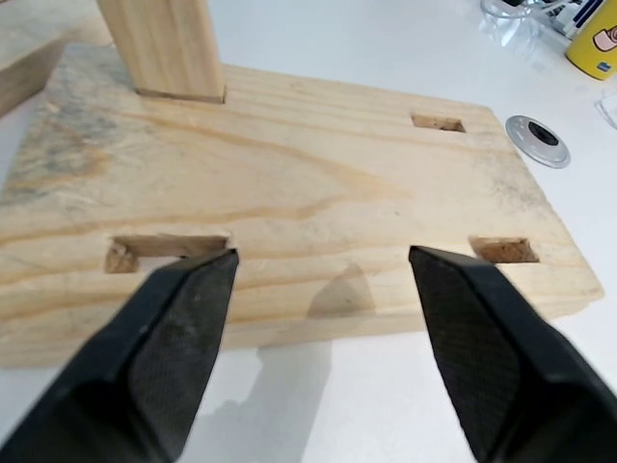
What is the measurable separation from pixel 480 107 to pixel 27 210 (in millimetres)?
238

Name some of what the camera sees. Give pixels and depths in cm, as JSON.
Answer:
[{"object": "seat board", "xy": [318, 164], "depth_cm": 13.2}]

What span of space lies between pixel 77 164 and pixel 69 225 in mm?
25

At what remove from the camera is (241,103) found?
13.9cm

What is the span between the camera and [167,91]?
12.7cm

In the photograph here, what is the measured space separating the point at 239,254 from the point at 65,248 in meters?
0.051

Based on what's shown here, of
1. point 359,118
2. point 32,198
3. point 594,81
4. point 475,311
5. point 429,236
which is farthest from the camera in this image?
point 594,81

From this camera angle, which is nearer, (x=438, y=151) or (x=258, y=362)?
(x=258, y=362)

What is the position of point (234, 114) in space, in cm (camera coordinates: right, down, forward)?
(-3.7, -6.0, 13.4)

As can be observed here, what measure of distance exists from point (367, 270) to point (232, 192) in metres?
0.060

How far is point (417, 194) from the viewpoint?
5.42 inches

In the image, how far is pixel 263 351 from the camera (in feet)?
0.378

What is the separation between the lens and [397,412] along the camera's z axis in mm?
115

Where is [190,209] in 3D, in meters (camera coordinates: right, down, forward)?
(-0.045, -0.013, 0.105)

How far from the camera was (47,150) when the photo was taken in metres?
0.102

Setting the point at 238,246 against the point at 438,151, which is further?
the point at 438,151

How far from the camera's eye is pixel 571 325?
0.505ft

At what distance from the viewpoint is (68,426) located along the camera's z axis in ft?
0.145
